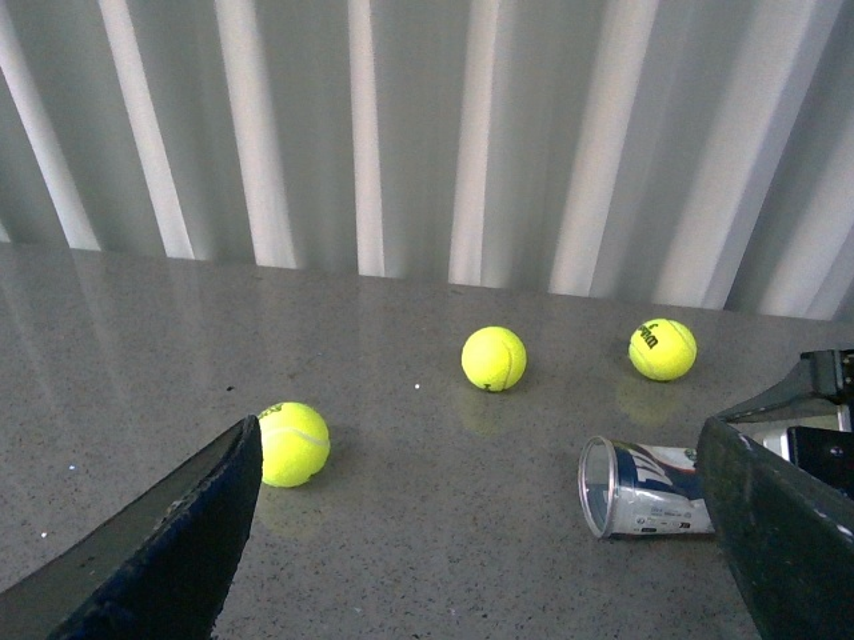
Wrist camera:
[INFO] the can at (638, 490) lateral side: right
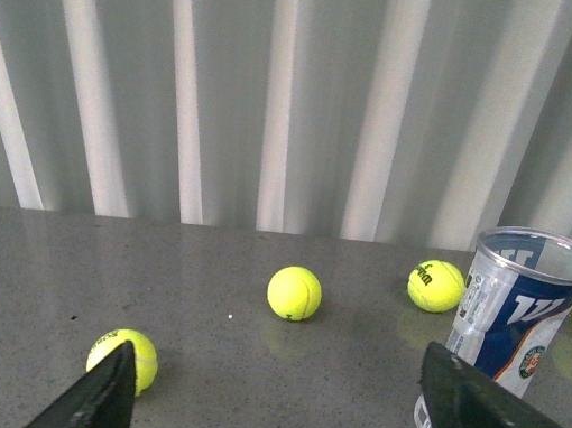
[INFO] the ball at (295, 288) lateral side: right
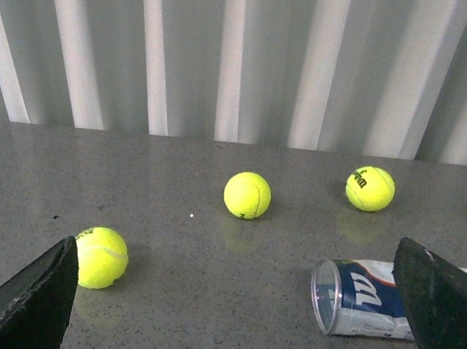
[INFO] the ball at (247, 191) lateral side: right
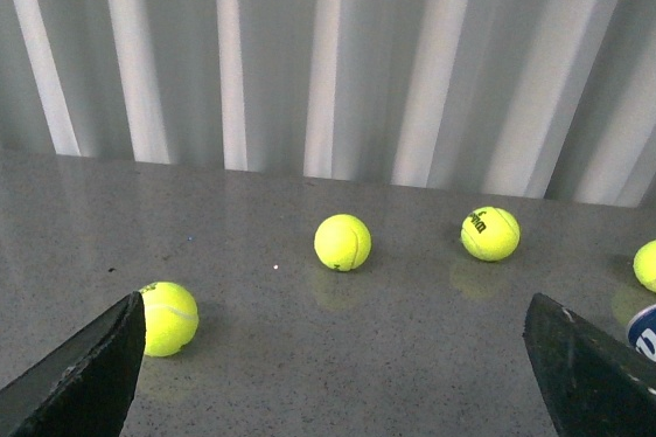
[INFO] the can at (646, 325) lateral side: right
